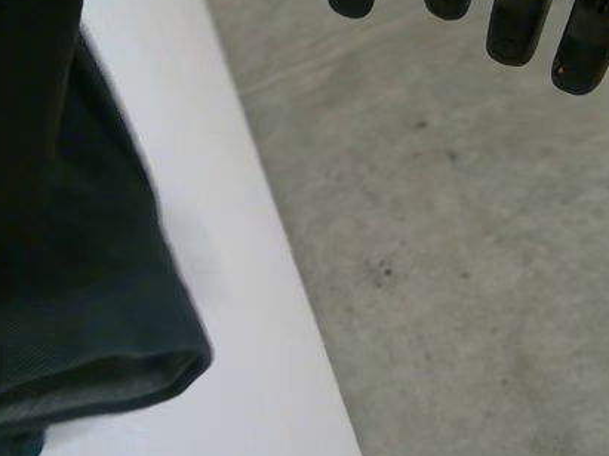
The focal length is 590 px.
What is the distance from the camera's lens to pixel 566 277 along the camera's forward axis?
51.7 cm

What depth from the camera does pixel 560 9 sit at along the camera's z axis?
514mm

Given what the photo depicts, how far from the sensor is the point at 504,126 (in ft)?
1.77

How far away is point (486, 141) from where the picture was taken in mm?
546
